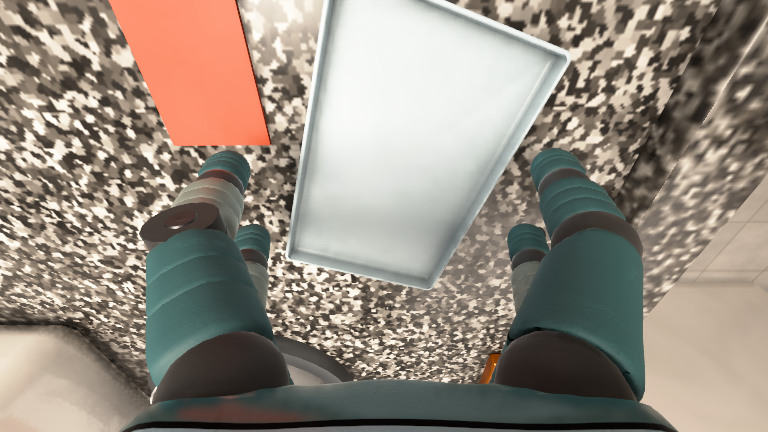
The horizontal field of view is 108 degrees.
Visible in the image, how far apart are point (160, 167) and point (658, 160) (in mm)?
261

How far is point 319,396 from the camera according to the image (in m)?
0.037

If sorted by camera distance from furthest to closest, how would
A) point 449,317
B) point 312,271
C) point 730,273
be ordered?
point 730,273, point 449,317, point 312,271

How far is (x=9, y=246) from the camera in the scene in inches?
7.45

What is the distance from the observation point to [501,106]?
134 mm

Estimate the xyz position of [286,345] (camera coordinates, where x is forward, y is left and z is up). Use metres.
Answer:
(0.244, 0.085, -0.112)

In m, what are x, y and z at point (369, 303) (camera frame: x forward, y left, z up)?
(0.222, 0.011, -0.069)

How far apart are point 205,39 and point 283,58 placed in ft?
0.104

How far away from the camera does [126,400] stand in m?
0.275

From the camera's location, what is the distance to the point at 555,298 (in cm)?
5.1

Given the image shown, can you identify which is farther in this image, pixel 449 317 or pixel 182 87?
pixel 449 317

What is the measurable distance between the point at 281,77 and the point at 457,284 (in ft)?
0.567

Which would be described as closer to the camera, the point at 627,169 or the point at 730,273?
the point at 627,169

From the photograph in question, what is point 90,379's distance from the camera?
0.793ft

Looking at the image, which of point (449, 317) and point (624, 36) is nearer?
point (624, 36)

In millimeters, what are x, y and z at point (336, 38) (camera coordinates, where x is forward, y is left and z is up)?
(118, 20, 75)

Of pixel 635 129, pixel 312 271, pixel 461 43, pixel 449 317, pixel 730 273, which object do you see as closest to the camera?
pixel 461 43

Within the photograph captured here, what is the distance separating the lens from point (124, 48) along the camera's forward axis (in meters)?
0.123

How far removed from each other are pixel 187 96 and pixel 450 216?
5.86 inches

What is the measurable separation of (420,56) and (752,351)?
6.263 ft

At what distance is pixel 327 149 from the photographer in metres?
0.146

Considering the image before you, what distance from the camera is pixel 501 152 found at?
0.477ft

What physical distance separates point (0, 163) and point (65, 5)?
0.107m
